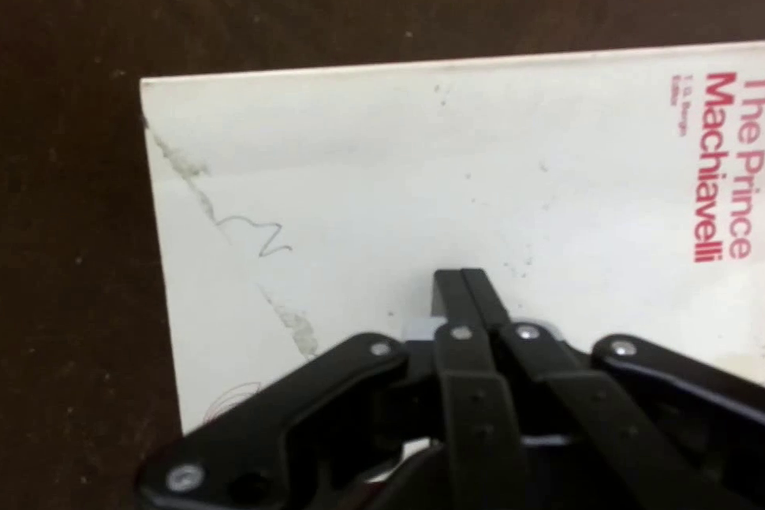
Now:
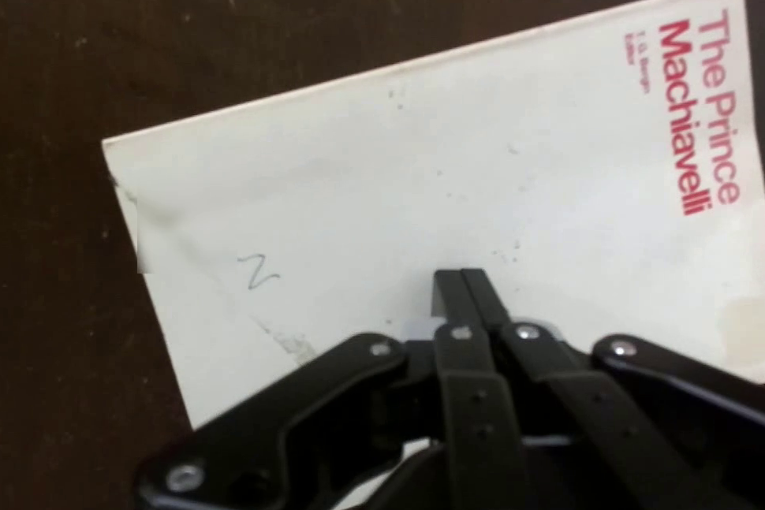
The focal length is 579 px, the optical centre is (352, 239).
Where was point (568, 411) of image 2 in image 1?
on the gripper
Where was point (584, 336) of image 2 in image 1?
hidden
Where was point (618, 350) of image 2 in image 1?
on the gripper
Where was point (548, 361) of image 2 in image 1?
on the gripper
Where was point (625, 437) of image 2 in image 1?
on the gripper
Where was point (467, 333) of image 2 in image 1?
on the gripper
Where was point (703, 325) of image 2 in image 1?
out of view
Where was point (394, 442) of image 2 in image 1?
on the gripper
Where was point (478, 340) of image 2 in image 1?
on the gripper
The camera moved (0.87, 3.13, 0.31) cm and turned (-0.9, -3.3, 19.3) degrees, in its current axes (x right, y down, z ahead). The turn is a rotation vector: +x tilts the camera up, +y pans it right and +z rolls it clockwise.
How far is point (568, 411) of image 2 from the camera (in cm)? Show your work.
In image 1: it moves with the camera, so can't triangulate
Estimated depth ≈ 9.5 cm
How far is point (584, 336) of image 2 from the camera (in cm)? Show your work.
In image 1: hidden, so can't triangulate
Estimated depth ≈ 18.6 cm
